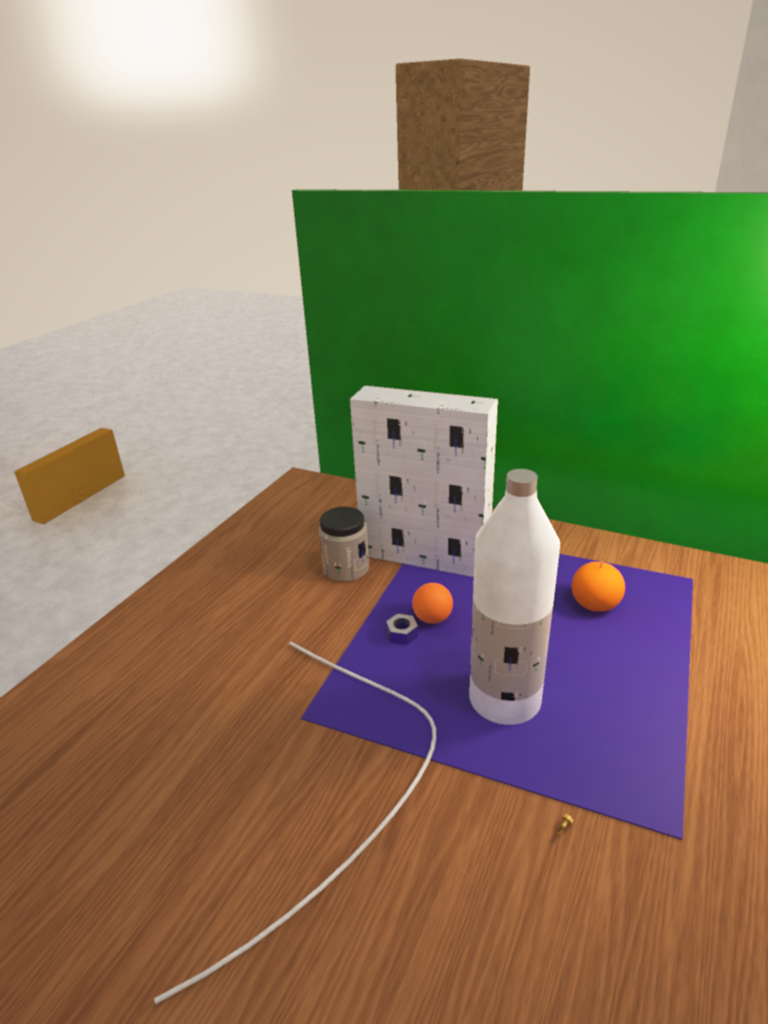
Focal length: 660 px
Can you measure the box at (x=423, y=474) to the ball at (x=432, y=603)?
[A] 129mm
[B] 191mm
[B] 191mm
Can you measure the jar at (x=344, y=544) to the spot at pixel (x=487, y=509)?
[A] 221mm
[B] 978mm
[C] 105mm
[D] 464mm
[A] 221mm
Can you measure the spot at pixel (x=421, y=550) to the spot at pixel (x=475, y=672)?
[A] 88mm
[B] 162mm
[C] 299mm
[C] 299mm
